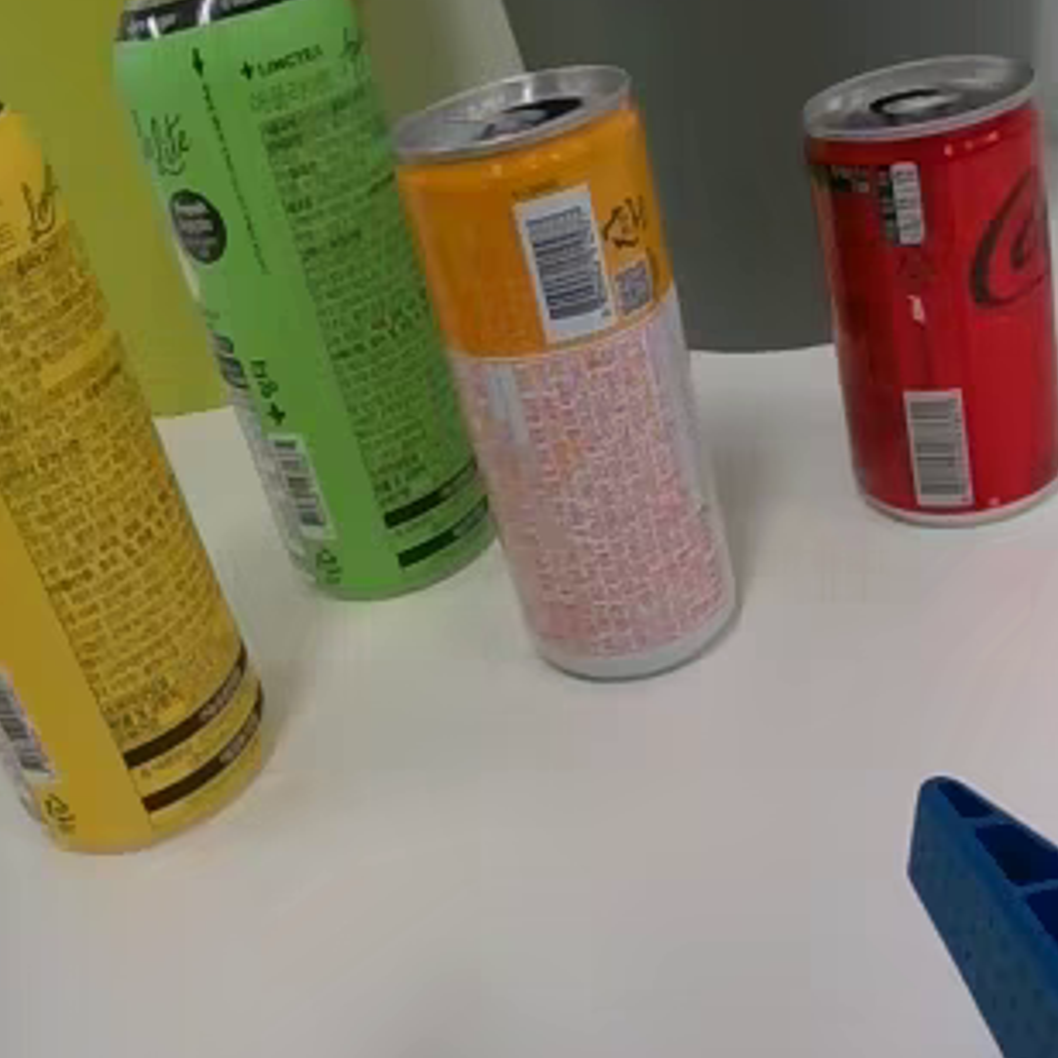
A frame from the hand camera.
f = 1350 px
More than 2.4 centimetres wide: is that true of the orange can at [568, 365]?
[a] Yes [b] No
[a] Yes
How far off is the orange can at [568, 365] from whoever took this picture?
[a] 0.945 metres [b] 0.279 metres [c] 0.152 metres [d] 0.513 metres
[b] 0.279 metres
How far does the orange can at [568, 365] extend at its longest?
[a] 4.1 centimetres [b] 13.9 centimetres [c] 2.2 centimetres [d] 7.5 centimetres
[b] 13.9 centimetres
